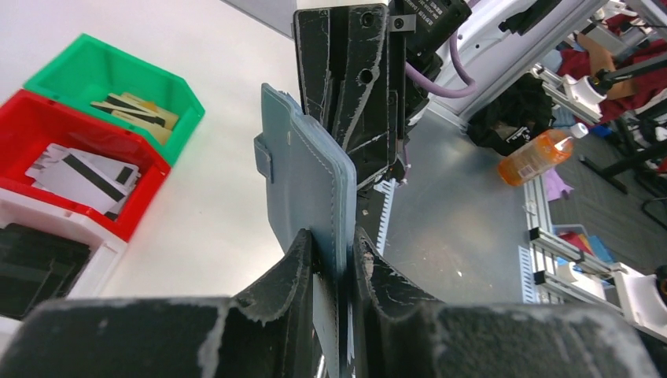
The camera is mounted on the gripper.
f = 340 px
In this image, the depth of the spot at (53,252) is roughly fifteen inches.
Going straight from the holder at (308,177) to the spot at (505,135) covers thirty-four inches.
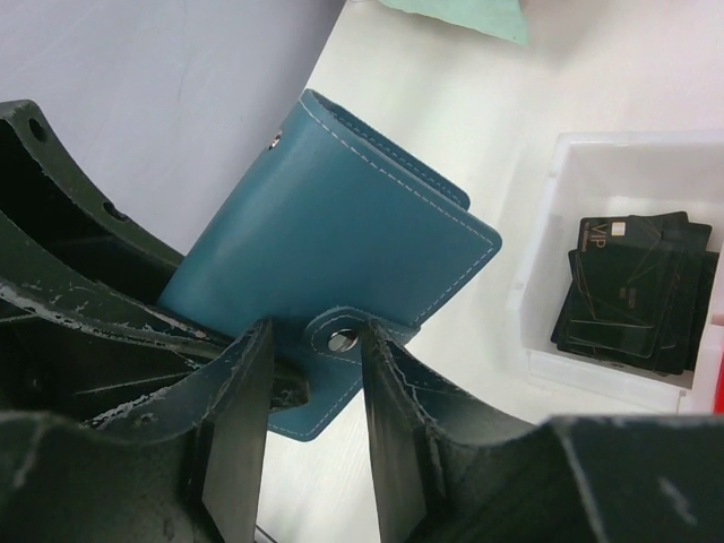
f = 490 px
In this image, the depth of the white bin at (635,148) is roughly fourteen inches.
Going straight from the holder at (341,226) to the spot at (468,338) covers thirteen inches.
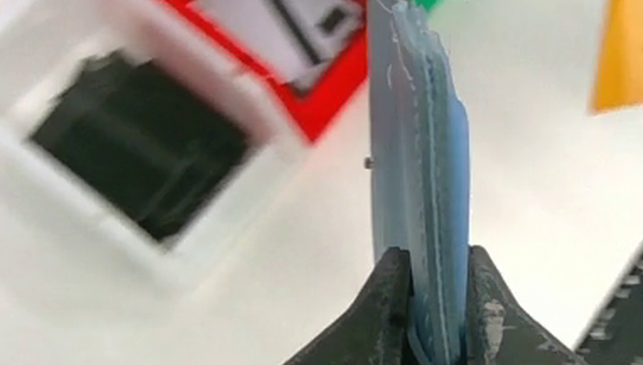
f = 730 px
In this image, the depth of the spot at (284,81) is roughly twenty inches.
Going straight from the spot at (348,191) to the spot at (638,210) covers nine inches.
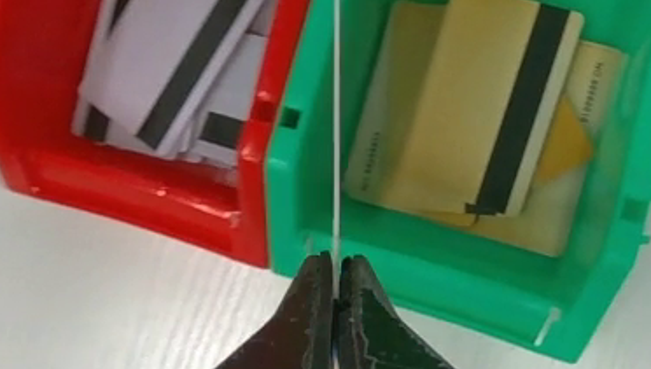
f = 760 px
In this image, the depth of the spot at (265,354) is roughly four inches.
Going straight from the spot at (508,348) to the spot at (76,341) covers eight inches.
